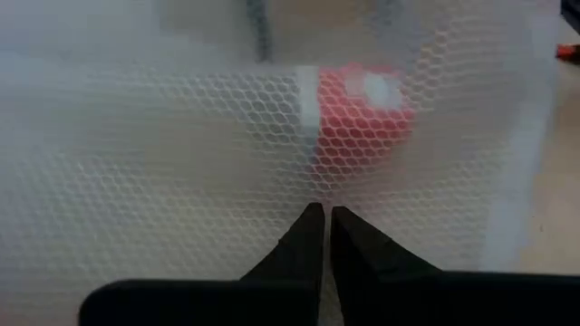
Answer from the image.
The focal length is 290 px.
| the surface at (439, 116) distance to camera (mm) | 130 |
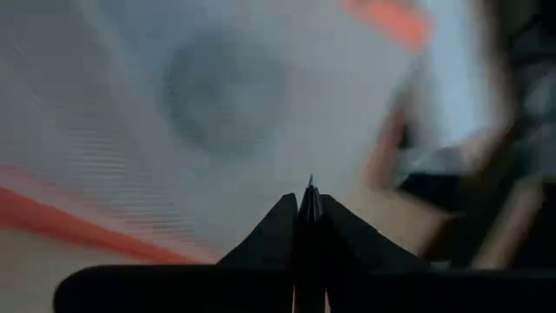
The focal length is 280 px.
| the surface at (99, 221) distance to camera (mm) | 156 |
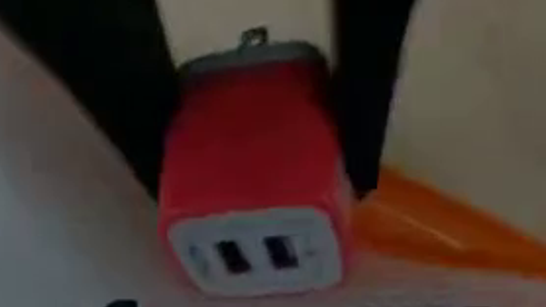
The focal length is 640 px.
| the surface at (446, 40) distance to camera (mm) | 178 |
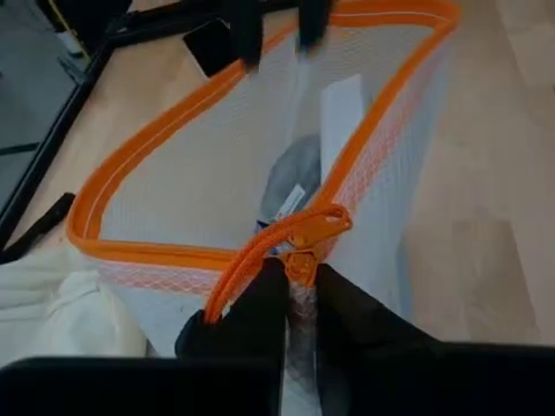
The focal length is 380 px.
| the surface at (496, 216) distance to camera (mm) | 329 |
